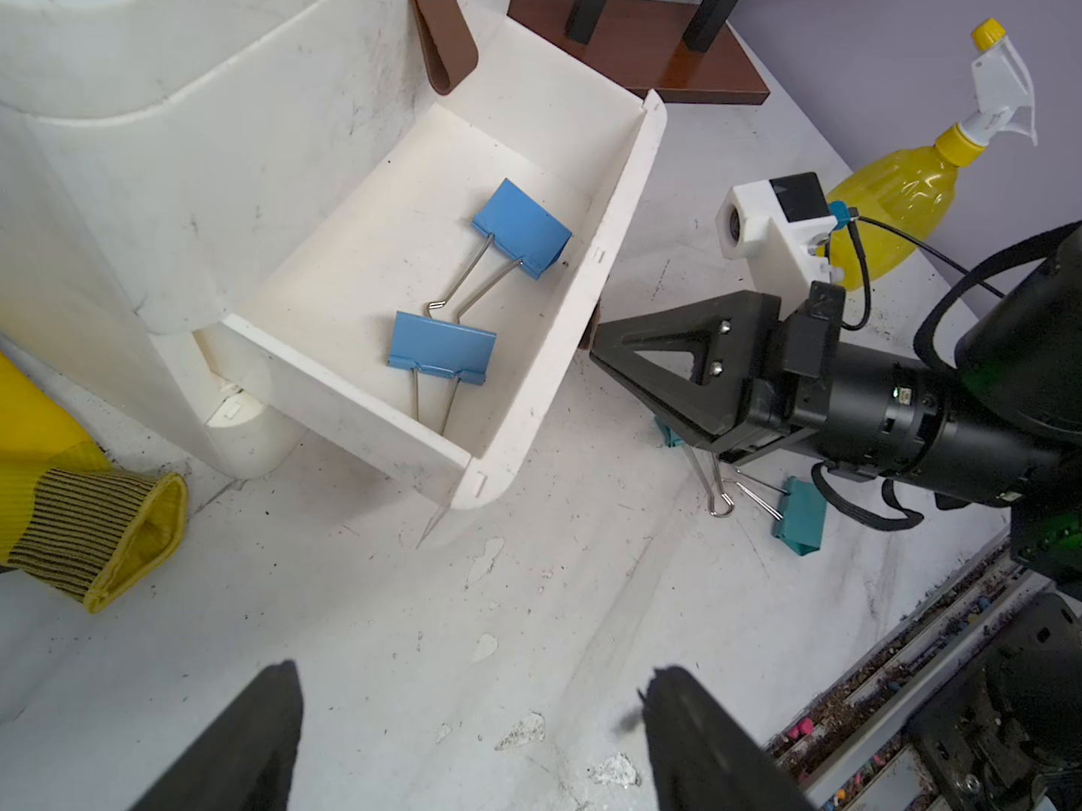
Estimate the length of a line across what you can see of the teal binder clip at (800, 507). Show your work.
Physical size ≈ 5.3 cm
Endpoints: (794, 551), (805, 480)
Size in the image = √((805 − 794)² + (551 − 480)²) = 72 px
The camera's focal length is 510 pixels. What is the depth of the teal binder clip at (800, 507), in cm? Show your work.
Distance from the camera = focal length × physical size / size in the image = 510 × 5.3 / 72 = 37.5 cm
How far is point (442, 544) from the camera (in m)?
0.32
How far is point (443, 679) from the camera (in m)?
0.29
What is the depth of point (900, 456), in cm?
23.8
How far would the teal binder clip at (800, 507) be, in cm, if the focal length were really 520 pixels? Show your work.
Distance from the camera = focal length × physical size / size in the image = 520 × 5.3 / 72 = 38.3 cm
